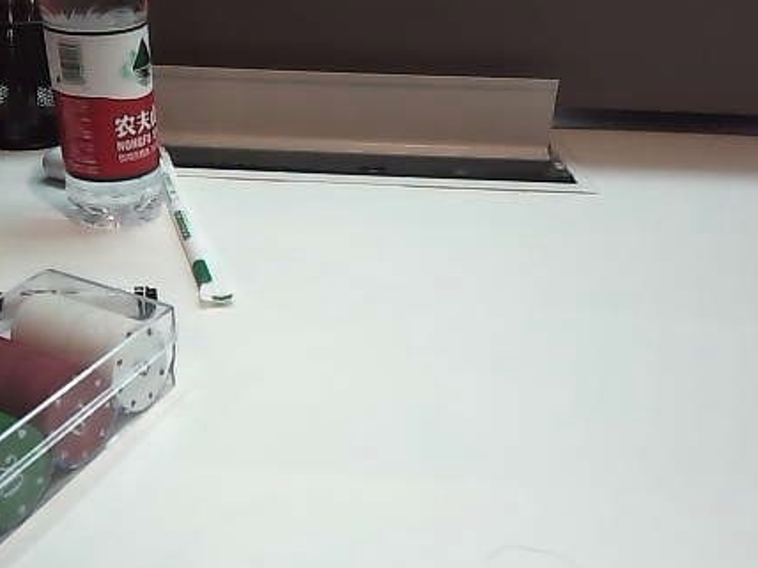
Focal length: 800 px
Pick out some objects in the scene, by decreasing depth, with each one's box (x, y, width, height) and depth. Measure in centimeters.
1. white green marker: [161, 149, 73, 155]; 45.2 cm
2. white poker chip stack: [11, 294, 161, 118]; 35.1 cm

